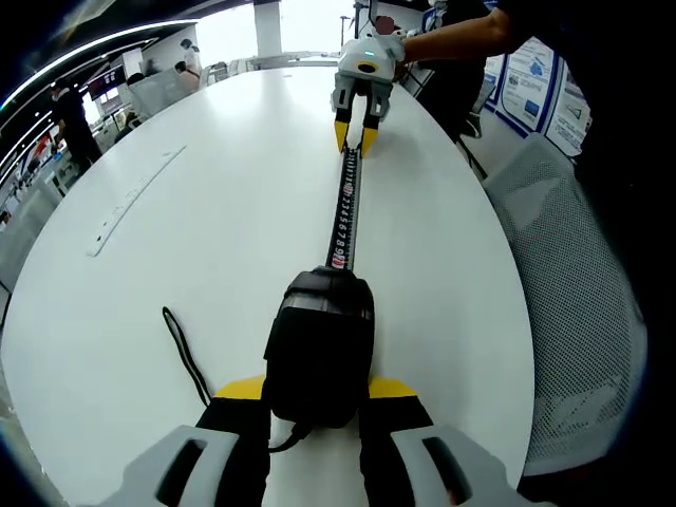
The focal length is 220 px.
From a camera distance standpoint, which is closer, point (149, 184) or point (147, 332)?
point (147, 332)

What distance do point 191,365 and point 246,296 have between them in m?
0.078

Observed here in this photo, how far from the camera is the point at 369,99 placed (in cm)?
26.2

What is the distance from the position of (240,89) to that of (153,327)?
982mm

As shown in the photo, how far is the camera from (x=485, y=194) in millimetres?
280

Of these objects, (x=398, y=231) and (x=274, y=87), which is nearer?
(x=398, y=231)

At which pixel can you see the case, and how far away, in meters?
[319,343], 0.084 meters

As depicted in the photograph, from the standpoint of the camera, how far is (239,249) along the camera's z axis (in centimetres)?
21.1

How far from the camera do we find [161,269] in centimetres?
19.6

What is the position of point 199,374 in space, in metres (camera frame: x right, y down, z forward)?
(-0.101, 0.084, 0.143)

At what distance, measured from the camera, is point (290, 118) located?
0.403 meters

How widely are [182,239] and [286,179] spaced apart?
152 millimetres

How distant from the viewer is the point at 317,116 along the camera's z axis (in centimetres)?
41.0

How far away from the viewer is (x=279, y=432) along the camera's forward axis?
0.127 metres

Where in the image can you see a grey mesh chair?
(575, 317)

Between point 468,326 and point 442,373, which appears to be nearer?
point 442,373

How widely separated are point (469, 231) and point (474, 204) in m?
0.068

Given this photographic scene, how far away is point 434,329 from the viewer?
17.0 cm

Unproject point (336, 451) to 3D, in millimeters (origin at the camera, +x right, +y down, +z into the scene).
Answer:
(7, 130, 120)
